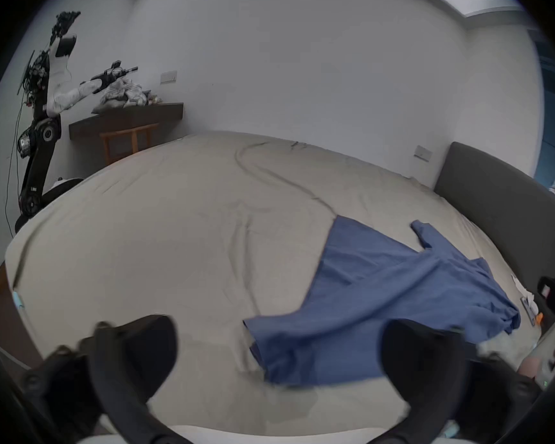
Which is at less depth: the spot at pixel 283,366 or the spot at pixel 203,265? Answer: The spot at pixel 283,366 is in front.
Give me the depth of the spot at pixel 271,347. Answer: Somewhere near 15.8cm.
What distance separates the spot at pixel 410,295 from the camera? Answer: Roughly 23.7cm.
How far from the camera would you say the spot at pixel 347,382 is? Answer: Depth: 13.1cm.
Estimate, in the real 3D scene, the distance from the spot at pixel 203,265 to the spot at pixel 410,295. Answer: Looks like 33.2cm.
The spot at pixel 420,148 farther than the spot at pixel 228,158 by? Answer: 44.7cm farther.
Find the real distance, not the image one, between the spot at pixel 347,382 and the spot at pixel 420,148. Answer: It's about 165.9cm.
